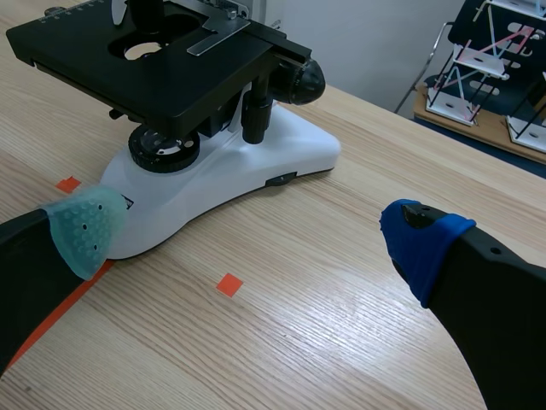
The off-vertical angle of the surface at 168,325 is 90 deg.
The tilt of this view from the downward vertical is 38 deg.
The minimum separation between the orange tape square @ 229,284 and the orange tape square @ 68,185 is 197 millimetres.
